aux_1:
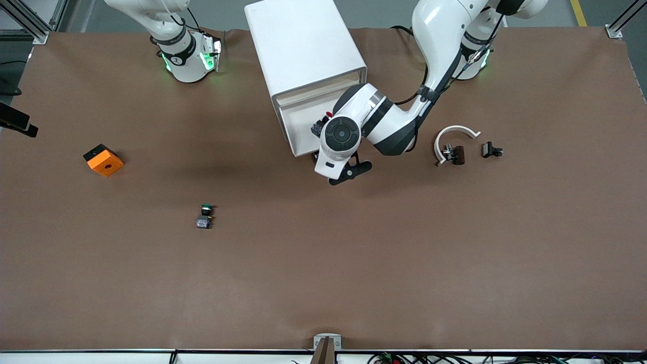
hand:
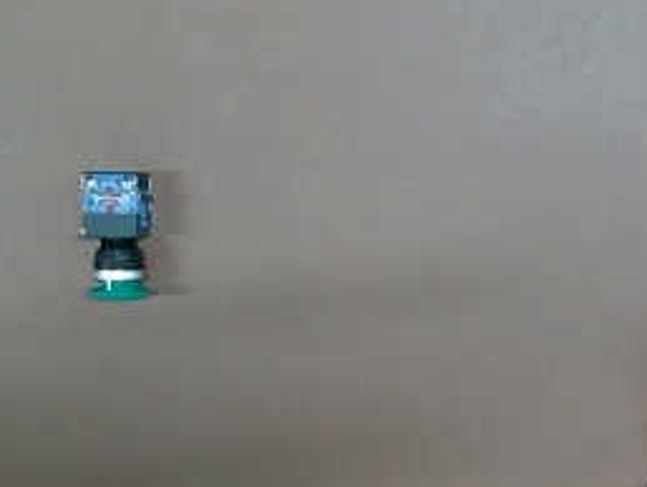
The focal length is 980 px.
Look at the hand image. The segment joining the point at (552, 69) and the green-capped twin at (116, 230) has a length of 285 mm.
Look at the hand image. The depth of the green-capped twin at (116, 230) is 627 mm.
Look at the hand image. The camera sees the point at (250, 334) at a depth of 650 mm.
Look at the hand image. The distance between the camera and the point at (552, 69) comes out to 600 mm.
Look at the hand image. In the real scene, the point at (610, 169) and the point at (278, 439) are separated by 280 mm, point to point.
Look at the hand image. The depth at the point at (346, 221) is 631 mm.
